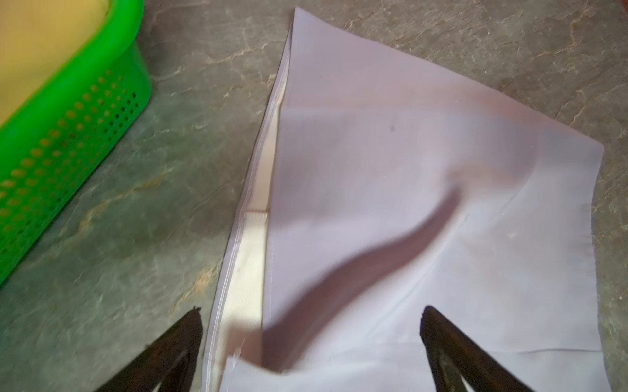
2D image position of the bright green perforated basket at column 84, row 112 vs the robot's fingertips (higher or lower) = higher
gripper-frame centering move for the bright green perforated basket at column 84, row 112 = 6 in to the left, then 3 in up
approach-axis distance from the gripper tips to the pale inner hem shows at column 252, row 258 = 4 in
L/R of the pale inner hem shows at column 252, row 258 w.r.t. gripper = left
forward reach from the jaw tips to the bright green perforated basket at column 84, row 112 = 4 in
